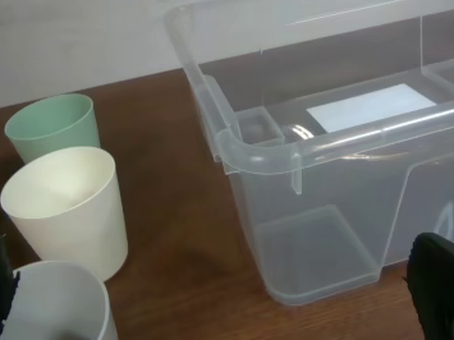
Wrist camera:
Would 0.6 metres of travel straight ahead put the fingertips short of the white label?
A. No B. Yes
A.

Based on this photo, does the white label appear right of the end effector?
A. Yes B. No
A.

